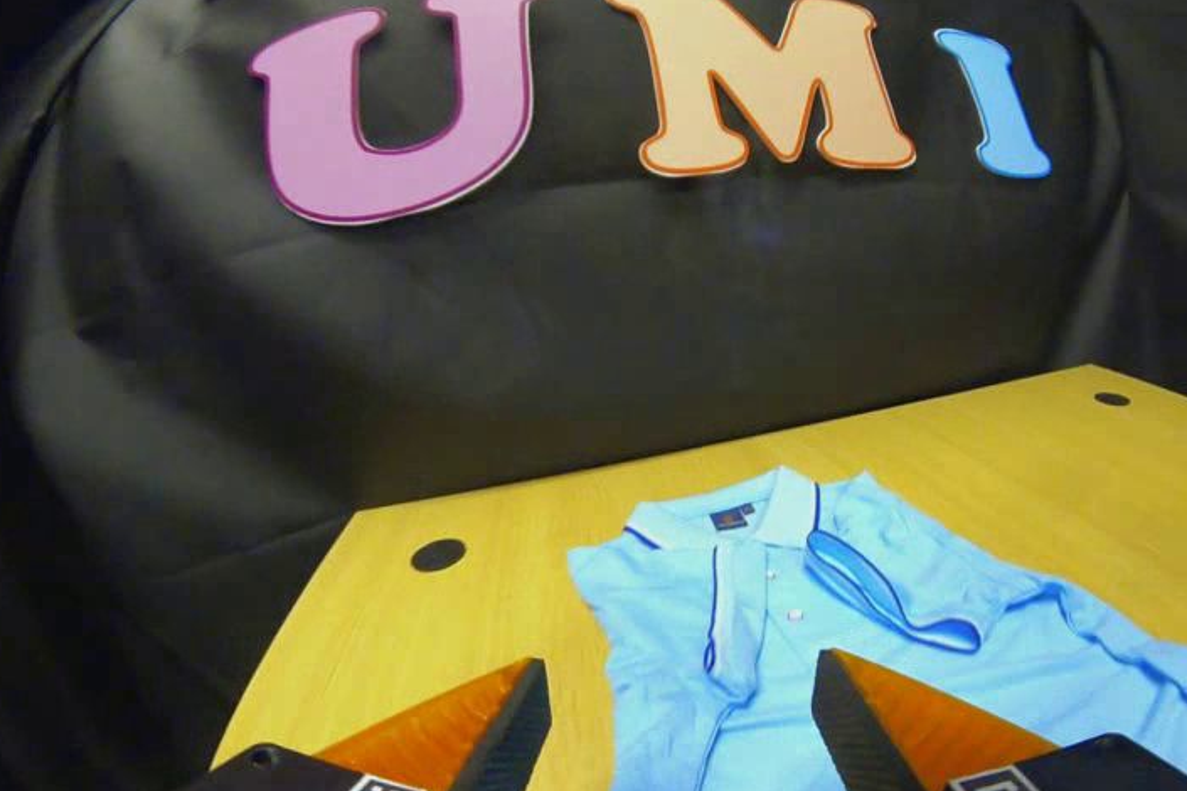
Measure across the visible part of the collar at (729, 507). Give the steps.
Actual size ≈ 16.2 cm
Opposite edges: (637, 507), (820, 507)
Size in the image = 820 - 637 = 183 px
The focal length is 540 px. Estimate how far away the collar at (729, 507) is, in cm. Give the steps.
Distance from the camera = focal length × actual size / size in the image = 540 × 16.2 / 183 = 47.8 cm
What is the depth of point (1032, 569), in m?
0.31
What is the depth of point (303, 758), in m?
0.06
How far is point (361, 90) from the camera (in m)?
0.36
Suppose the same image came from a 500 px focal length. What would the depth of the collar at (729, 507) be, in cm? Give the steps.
Distance from the camera = focal length × actual size / size in the image = 500 × 16.2 / 183 = 44.3 cm
